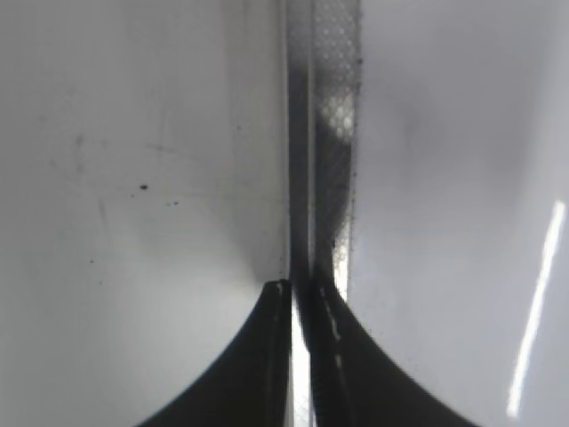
farther from camera (the surface at 401,364 vs the surface at 117,150) = surface at 401,364
measured depth of the surface at 356,226 (cm) = 12
true distance the surface at 401,364 to the surface at 563,191 (cm) = 7
camera depth of the surface at 234,116 (cm) = 11
